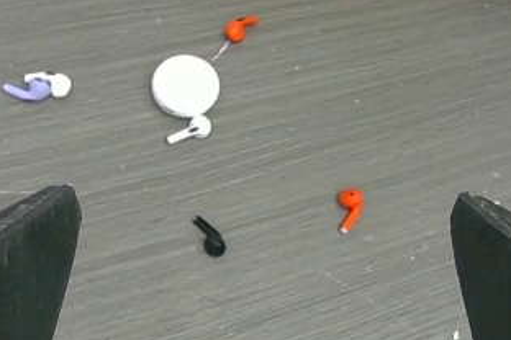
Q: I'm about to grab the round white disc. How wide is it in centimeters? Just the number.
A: 4.7
